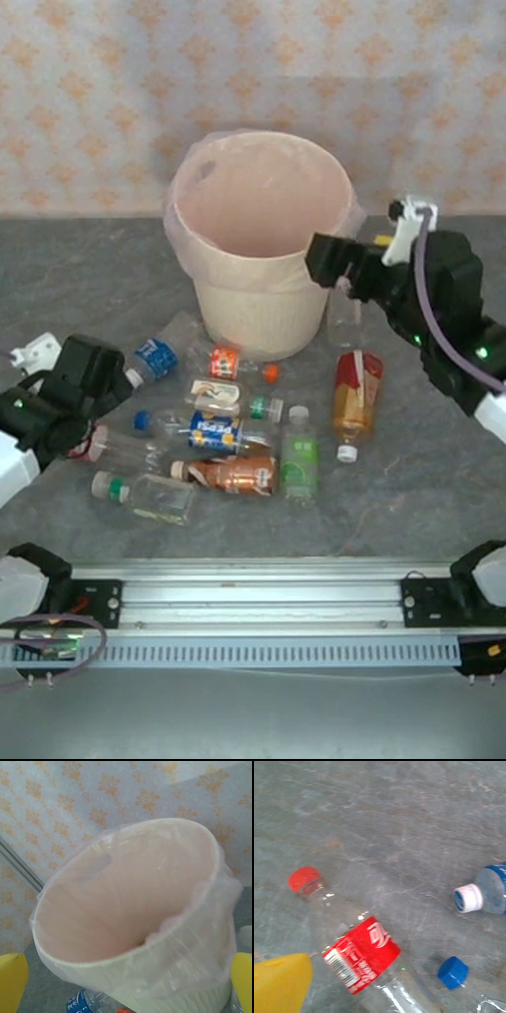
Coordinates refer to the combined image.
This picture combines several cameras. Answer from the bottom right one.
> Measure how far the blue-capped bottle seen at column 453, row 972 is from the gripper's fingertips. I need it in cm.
12.7 cm
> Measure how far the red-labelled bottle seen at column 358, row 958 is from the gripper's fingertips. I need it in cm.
9.7 cm
